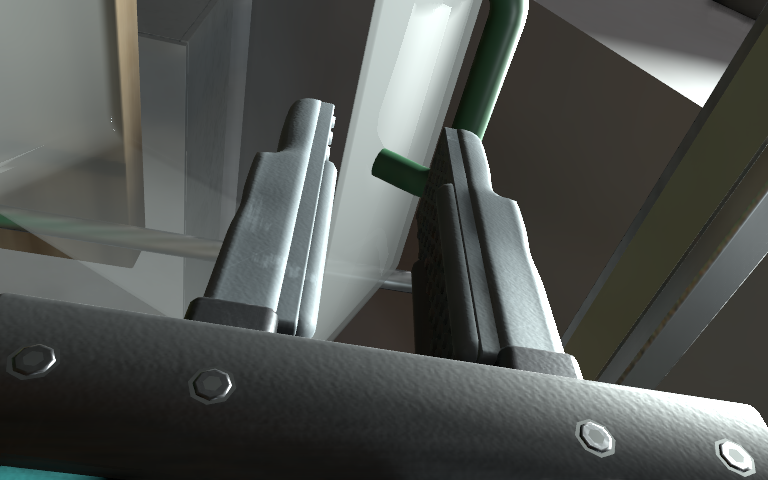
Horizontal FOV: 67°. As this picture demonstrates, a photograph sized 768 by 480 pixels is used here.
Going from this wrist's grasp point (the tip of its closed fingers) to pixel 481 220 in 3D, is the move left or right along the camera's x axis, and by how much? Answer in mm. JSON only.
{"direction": "right", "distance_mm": 21}

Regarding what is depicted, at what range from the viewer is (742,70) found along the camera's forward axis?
0.632ft

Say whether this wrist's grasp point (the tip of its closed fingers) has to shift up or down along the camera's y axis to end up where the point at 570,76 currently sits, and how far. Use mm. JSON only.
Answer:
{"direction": "up", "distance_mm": 150}

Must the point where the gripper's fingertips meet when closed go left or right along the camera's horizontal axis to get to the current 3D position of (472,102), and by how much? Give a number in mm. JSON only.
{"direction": "right", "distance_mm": 31}

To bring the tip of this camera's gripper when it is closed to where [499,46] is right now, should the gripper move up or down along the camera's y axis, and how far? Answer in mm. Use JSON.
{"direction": "up", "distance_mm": 40}

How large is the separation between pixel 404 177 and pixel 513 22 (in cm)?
7.0

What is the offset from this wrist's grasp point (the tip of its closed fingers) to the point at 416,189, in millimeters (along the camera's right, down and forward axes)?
(14, 1, 69)

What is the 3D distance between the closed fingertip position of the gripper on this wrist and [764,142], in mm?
123

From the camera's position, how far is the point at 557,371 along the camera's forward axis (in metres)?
0.08

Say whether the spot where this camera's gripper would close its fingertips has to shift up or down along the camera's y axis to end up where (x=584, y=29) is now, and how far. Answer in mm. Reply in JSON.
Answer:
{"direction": "up", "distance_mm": 194}

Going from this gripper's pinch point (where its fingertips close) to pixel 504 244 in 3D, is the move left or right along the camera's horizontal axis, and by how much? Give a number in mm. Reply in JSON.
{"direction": "right", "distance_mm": 24}

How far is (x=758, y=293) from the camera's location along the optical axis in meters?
0.45

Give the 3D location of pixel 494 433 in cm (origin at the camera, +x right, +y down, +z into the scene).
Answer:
(1.2, 2.1, 6.3)

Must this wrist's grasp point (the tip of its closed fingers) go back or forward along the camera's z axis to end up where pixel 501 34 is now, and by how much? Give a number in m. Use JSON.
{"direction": "forward", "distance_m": 0.027}

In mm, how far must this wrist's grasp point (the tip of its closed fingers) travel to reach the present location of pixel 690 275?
126

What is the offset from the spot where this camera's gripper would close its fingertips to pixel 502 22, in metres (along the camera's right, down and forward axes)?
(0.038, -0.046, 0.025)

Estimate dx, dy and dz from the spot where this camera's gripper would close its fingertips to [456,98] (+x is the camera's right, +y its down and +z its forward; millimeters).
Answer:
(101, -173, 635)

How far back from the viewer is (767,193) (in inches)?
7.01
